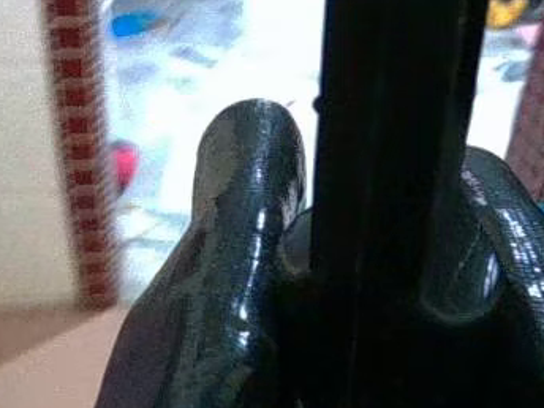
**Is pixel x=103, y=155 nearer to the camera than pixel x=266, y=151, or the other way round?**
pixel x=266, y=151

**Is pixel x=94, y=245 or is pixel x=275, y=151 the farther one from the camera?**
pixel x=94, y=245

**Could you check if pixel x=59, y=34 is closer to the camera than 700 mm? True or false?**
false

